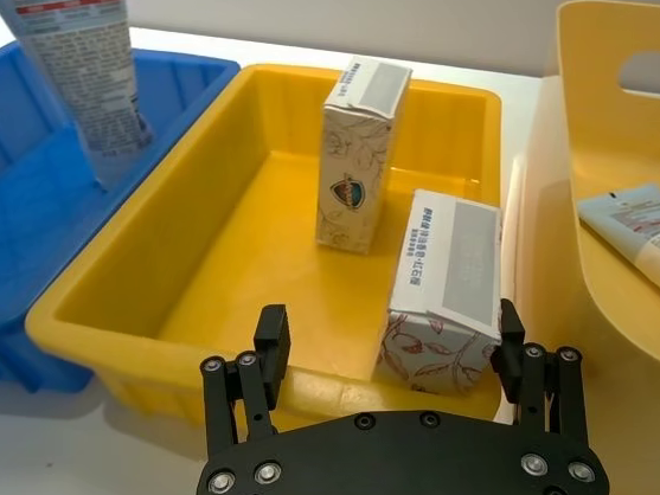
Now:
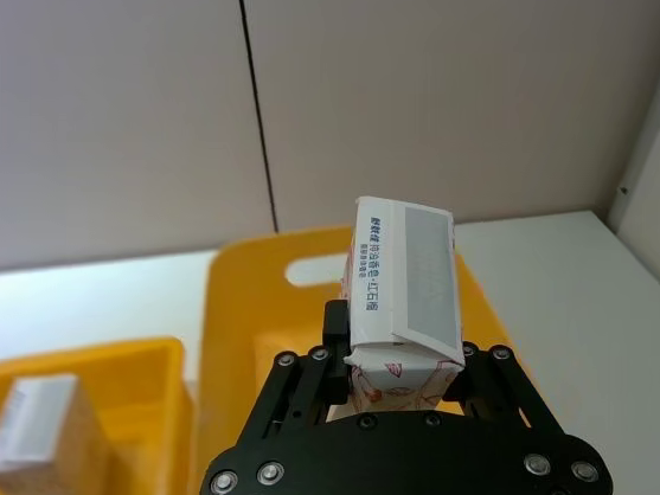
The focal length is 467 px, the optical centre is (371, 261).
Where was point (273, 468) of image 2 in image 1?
on the gripper
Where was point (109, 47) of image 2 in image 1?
out of view
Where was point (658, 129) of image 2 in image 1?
out of view
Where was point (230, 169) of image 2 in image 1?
out of view
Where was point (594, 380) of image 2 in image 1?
out of view
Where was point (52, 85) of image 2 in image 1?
out of view
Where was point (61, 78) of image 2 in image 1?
out of view
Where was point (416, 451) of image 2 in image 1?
on the gripper
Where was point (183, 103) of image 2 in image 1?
out of view
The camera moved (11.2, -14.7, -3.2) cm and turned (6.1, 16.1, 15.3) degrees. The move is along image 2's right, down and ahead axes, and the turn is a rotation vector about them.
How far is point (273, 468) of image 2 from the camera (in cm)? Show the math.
In image 1: it moves with the camera, so can't triangulate
Depth by eye ≈ 10.9 cm
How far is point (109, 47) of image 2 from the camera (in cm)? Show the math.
In image 1: out of view, so can't triangulate
Depth by eye ≈ 36.3 cm
